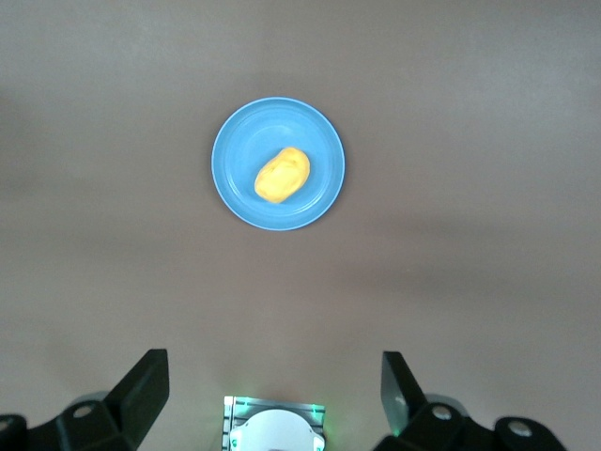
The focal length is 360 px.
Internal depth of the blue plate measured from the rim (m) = 0.019
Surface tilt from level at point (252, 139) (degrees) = 4
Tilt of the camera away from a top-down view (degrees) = 16
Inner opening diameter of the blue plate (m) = 0.188
